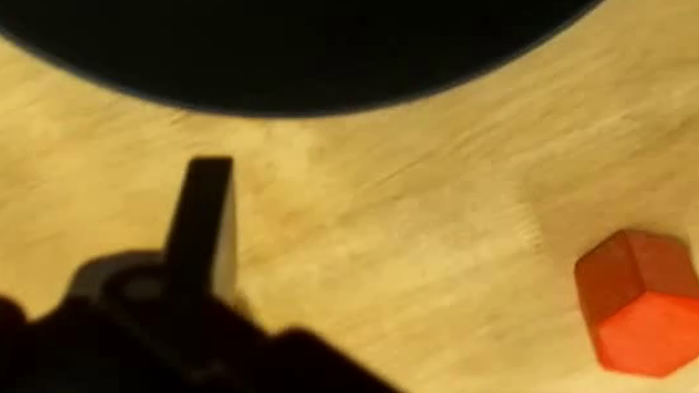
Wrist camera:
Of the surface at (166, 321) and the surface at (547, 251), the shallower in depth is the surface at (166, 321).
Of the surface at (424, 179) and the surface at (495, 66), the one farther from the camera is the surface at (424, 179).
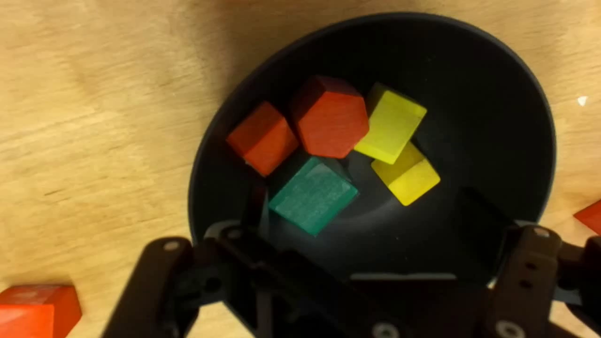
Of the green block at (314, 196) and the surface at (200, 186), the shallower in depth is the surface at (200, 186).
